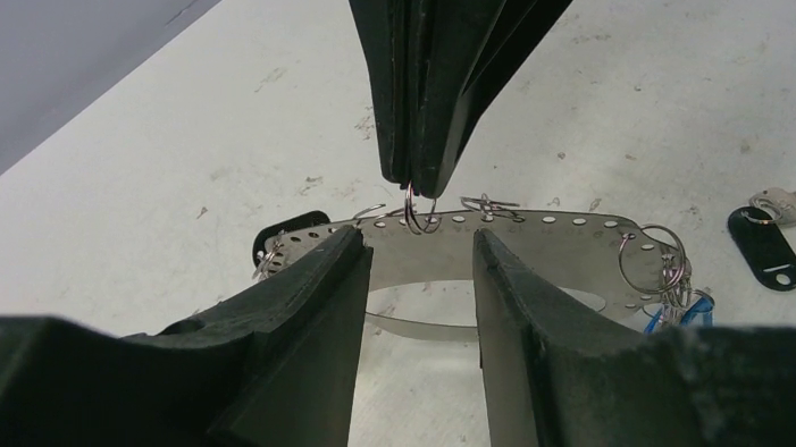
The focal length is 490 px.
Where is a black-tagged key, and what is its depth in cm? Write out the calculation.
Pixel: (771, 259)
Opposite edges: (738, 209), (791, 290)
Apparent size = √((791 − 738)² + (290 − 209)²) = 97 px
Actual size ≈ 4.8 cm
Depth = focal length × actual size / apparent size = 490 × 4.8 / 97 = 24.2 cm
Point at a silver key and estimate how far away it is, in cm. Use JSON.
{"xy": [785, 203], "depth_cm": 26.7}
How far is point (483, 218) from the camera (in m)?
0.16
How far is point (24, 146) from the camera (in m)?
0.56
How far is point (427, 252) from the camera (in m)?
0.17
